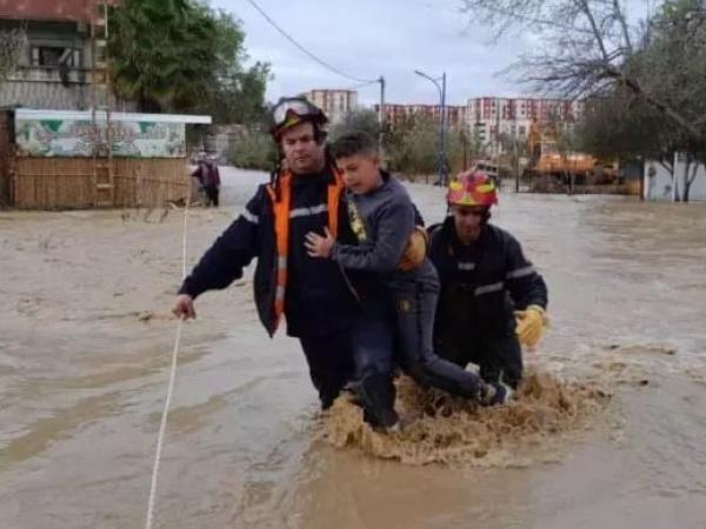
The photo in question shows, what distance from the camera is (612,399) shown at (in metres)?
5.65

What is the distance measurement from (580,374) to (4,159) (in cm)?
2233

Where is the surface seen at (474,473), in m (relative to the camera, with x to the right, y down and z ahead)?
(0.54, 0.92, 4.36)

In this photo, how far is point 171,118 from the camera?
26.4 meters

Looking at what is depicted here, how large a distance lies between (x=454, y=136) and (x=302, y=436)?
49587 mm

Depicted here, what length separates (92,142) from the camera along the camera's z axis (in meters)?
25.9

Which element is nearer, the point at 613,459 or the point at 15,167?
the point at 613,459

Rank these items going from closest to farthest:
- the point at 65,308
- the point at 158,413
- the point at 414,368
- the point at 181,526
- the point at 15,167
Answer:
the point at 181,526
the point at 414,368
the point at 158,413
the point at 65,308
the point at 15,167

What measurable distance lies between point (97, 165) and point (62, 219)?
4297mm

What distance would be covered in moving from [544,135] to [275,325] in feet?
152

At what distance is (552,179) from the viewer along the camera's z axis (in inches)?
1779

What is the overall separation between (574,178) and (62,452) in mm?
42471

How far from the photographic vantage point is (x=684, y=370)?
6.44m

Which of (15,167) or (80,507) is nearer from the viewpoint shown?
(80,507)

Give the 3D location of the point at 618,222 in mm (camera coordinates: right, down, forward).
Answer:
(5821, -917, 21572)

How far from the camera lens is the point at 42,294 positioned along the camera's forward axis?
1024 centimetres

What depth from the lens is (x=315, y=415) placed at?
5323 millimetres

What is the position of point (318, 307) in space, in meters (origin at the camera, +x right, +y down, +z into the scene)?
(-0.15, 0.19, 4.43)

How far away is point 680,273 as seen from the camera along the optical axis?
39.4ft

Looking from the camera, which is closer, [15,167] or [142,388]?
[142,388]

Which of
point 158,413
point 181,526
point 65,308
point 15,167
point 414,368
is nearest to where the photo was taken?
point 181,526

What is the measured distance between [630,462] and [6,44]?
23.3 meters

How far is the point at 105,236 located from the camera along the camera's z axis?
682 inches
